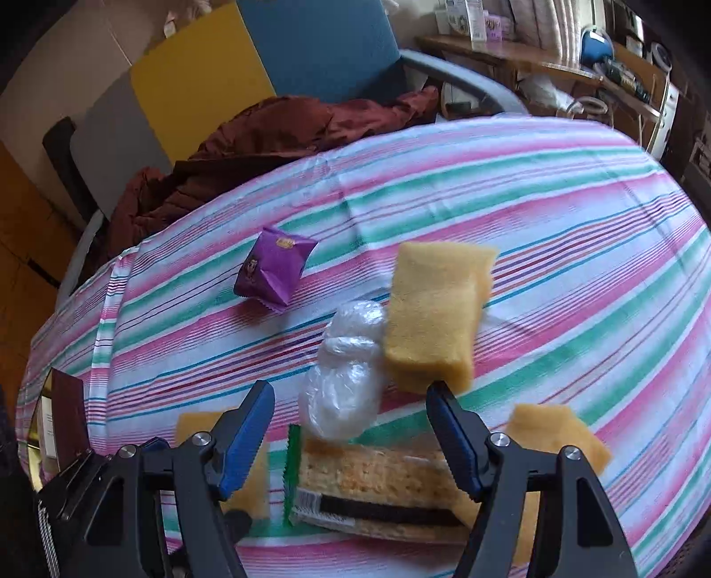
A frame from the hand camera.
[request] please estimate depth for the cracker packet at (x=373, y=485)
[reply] 111 mm
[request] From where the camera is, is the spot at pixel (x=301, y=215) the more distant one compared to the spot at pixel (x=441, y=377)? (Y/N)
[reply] Y
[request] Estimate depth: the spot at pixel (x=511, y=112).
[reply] 305 mm
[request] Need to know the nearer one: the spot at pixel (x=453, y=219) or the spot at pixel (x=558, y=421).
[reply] the spot at pixel (x=558, y=421)
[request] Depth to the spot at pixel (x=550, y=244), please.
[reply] 165 mm
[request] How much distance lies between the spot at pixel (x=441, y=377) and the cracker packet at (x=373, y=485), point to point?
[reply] 61 mm
